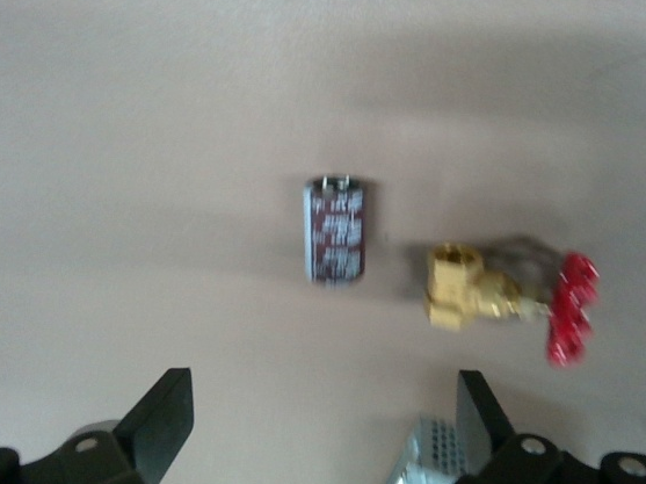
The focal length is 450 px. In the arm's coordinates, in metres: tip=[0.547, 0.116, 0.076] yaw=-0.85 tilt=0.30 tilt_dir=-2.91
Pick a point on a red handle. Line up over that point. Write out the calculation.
Red handle: pixel (572, 310)
Spot straight below the gripper: (355, 284)
Offset right in the picture ≈ 0.095 m
Offset up in the picture ≈ 0.016 m (measured in the arm's xy plane; from this camera angle, the point appears below the landing spot)
Picture right, in the arm's axes = (cos(yaw), sin(yaw)) = (cos(-0.85), sin(-0.85)) = (0.660, -0.751)
Picture up, in the arm's axes = (-sin(yaw), cos(yaw)) = (0.751, 0.660)
Move = offset right · picture right + offset up · picture up = 0.095 · (0.660, -0.751) + 0.016 · (0.751, 0.660) = (0.075, -0.061) m
Goal = tip + move = (0.547, 0.116) + (0.075, -0.061) = (0.622, 0.055) m
Distance to move = √(0.075² + (-0.061)²) = 0.097 m
Already lined up (within 0.02 m)? 0.097 ≥ 0.02, so no
